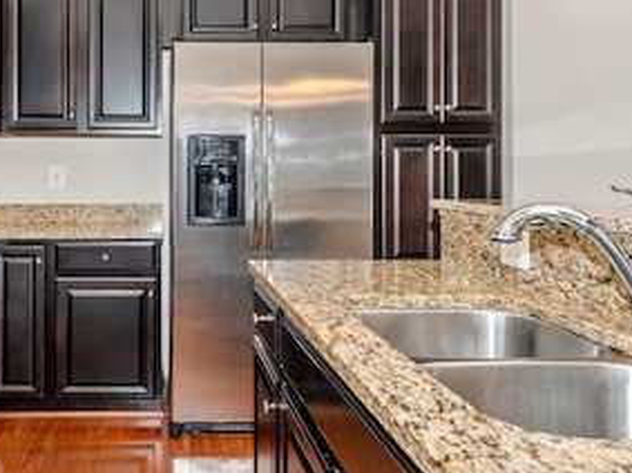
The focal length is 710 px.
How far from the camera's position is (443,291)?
172 cm

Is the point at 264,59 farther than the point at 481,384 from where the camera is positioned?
Yes

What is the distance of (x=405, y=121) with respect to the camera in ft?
10.5

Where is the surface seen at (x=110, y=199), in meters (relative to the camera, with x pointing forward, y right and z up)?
(3.66, -1.10, 0.20)

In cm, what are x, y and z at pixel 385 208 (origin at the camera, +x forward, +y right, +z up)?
(323, 28, 13)

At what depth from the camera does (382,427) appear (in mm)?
975

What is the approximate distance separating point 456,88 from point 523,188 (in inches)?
20.3

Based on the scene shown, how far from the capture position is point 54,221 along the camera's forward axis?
11.7 feet

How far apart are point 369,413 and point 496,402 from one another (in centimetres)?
34

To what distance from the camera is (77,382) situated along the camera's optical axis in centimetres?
318

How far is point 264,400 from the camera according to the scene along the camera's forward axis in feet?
6.50

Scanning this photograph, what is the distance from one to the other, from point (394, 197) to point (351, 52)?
66cm

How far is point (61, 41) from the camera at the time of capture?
124 inches

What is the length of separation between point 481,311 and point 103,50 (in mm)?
2311

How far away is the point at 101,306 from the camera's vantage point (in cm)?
318

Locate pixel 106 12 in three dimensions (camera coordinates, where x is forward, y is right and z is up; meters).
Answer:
(3.18, -1.00, 1.07)

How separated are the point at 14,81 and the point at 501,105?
2.22 meters

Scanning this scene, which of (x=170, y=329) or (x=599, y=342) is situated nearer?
(x=599, y=342)

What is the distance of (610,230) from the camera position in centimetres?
152

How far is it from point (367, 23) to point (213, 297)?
1449 millimetres

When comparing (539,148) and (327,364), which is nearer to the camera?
(327,364)
